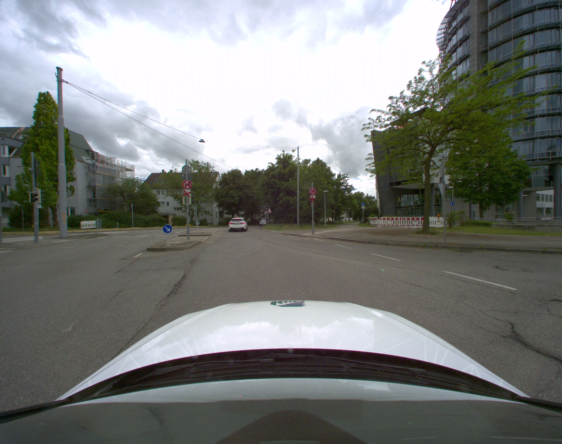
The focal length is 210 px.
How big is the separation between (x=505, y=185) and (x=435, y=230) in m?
13.2

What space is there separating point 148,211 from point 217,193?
1176cm

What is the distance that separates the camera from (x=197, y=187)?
43.6 m

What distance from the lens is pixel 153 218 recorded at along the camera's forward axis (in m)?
35.4

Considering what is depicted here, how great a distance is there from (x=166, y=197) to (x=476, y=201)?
58656 millimetres

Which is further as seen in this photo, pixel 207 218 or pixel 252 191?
pixel 207 218

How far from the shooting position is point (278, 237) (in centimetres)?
1600

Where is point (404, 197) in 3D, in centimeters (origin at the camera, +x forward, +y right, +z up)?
(4405, 2493, 481)

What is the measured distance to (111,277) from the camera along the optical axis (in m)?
5.48

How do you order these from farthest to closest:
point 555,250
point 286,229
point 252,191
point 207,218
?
point 207,218 → point 252,191 → point 286,229 → point 555,250

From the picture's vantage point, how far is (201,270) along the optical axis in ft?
19.9

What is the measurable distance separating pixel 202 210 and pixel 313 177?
3632 centimetres

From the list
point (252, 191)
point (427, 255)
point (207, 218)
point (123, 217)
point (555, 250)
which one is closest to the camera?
point (427, 255)

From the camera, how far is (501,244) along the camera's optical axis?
9.67 metres

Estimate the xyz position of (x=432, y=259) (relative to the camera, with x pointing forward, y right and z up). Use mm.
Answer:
(7185, 5039, -1300)

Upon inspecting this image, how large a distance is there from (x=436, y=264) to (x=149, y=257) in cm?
1016

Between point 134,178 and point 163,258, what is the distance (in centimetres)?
3300

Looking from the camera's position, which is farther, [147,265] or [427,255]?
[427,255]

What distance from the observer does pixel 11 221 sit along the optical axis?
95.6 ft

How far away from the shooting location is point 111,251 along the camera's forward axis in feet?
32.1

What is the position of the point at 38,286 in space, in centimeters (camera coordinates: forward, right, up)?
(484, -567, -149)

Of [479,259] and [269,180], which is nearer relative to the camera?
[479,259]

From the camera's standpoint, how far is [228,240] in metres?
13.9
